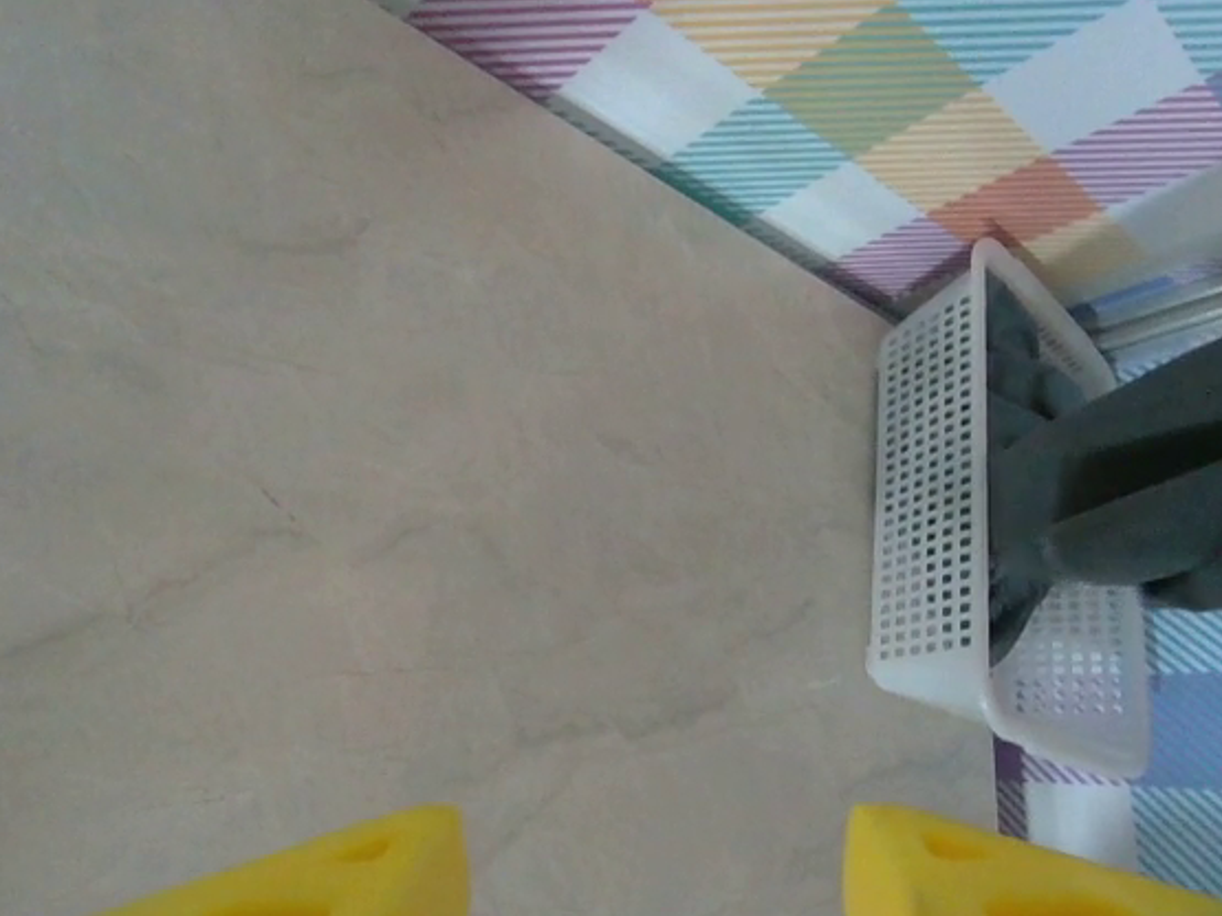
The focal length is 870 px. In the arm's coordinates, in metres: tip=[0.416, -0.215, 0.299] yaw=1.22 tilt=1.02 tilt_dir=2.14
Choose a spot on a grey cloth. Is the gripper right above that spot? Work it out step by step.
Grey cloth: pixel (1205, 485)
Where the gripper would land: (72, 805)
Gap right in the picture: about 0.382 m
Gap up in the picture: about 0.137 m
Picture right, in the arm's axes = (cos(yaw), sin(yaw)) = (cos(1.22), sin(1.22)) = (0.344, 0.939)
Picture up, in the arm's axes = (-sin(yaw), cos(yaw)) = (-0.939, 0.344)
Move = gap right * picture right + gap up * picture up = 0.382 * (0.344, 0.939) + 0.137 * (-0.939, 0.344) = (0.003, 0.406) m
Goal = tip + move = (0.416, -0.215) + (0.003, 0.406) = (0.419, 0.191) m
Distance to move = sqrt(0.003^2 + 0.406^2) = 0.406 m
Lined up (within 0.02 m)? 0.406 >= 0.02, so no
